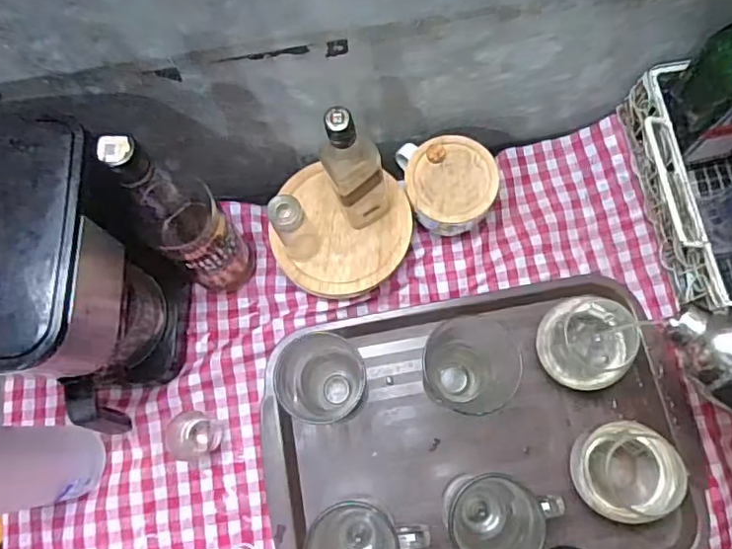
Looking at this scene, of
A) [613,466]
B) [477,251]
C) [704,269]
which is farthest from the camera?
[477,251]

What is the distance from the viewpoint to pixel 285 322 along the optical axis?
62.8 centimetres

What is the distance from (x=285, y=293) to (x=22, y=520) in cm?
35.3

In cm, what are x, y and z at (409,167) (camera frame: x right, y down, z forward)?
(4.7, -11.4, 60.3)

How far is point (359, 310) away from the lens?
0.640m

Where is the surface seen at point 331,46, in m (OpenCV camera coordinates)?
(-0.028, -0.193, 0.479)

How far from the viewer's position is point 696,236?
0.521 m

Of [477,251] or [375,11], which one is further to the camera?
[477,251]

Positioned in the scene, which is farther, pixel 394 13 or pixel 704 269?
pixel 704 269

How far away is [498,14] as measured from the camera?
46.9cm

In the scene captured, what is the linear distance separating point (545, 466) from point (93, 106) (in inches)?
22.15

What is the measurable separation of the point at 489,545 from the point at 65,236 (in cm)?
44.2

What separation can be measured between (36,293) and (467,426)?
42.4 centimetres

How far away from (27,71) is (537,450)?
0.583 metres

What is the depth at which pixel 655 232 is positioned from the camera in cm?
59.8

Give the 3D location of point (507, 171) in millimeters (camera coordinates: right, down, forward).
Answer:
(169, -123, 670)

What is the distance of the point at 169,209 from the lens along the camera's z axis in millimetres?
480

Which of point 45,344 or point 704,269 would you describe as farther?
point 704,269

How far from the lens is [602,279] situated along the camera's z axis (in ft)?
2.083

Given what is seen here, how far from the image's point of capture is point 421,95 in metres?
0.569

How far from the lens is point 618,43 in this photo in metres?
0.536

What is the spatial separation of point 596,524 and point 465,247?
0.315m

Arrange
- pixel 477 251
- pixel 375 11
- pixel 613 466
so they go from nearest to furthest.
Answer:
pixel 375 11, pixel 613 466, pixel 477 251
